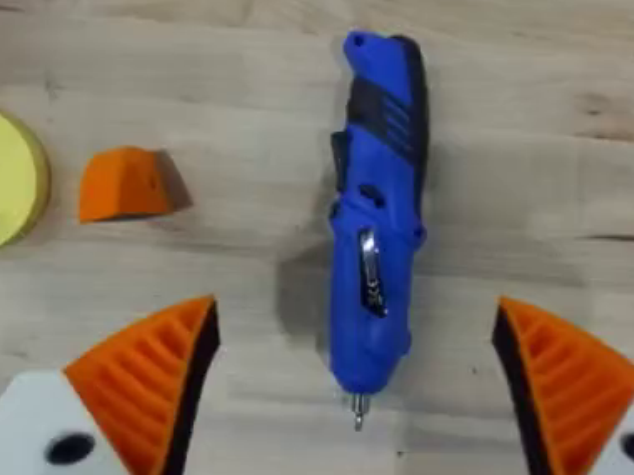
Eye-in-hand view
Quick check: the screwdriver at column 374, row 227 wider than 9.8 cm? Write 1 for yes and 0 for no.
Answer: 0
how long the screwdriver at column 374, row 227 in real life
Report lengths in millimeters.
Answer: The physical length of the screwdriver at column 374, row 227 comes to roughly 202 mm.
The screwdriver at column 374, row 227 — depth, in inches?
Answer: From the lens, the screwdriver at column 374, row 227 is about 13.4 in away.
